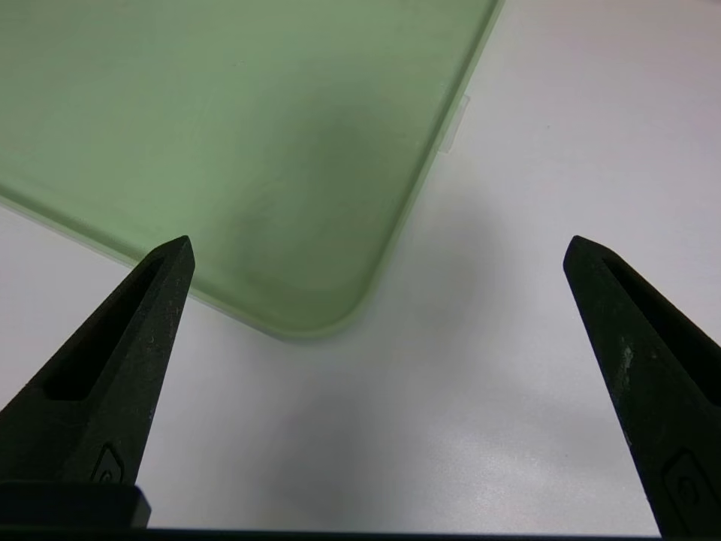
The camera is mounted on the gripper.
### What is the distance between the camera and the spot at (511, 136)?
around 233 millimeters

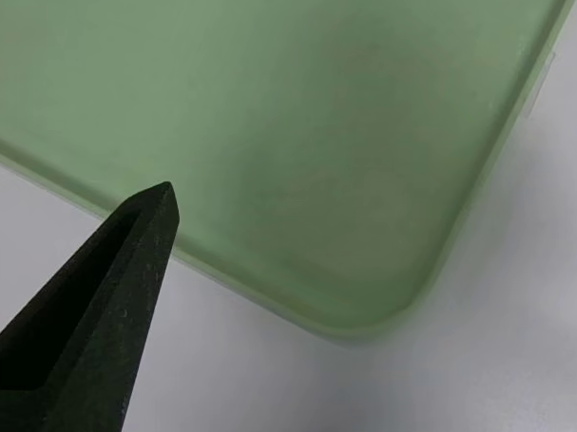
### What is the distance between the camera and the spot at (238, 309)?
around 246 millimeters

